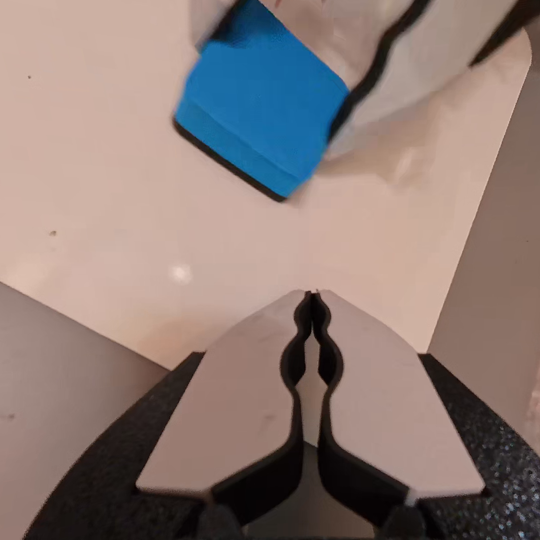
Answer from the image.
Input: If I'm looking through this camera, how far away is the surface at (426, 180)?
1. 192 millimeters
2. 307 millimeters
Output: 1
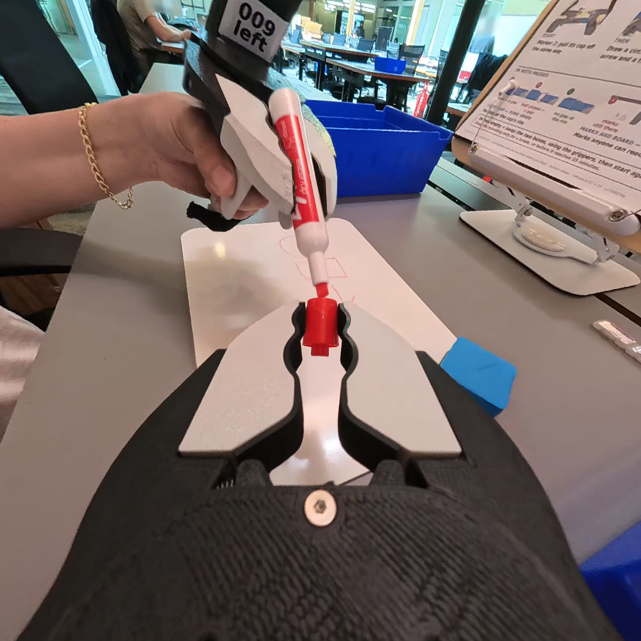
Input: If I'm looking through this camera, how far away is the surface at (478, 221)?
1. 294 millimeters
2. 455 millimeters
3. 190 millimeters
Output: 2
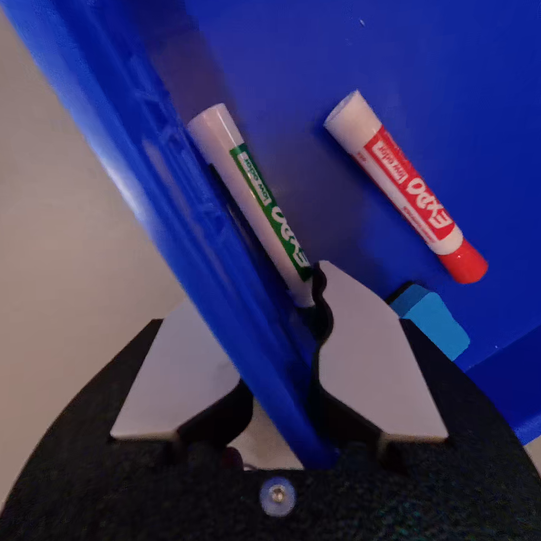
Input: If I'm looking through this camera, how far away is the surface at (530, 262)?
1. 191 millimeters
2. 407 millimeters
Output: 1
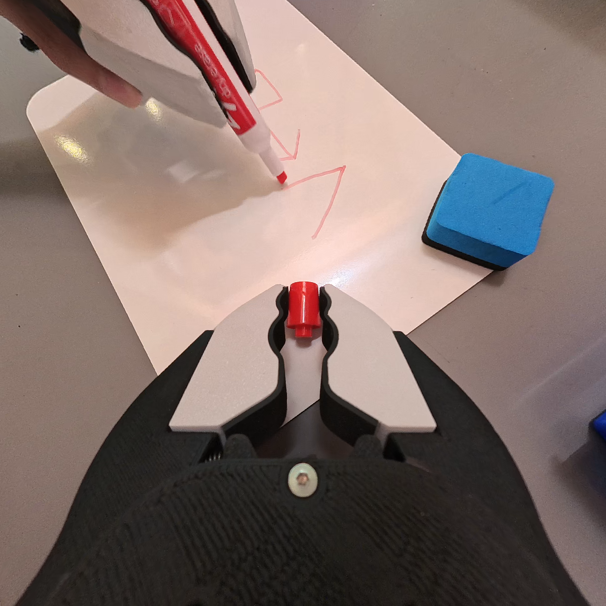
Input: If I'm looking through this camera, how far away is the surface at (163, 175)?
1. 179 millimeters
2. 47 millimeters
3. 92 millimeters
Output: 1
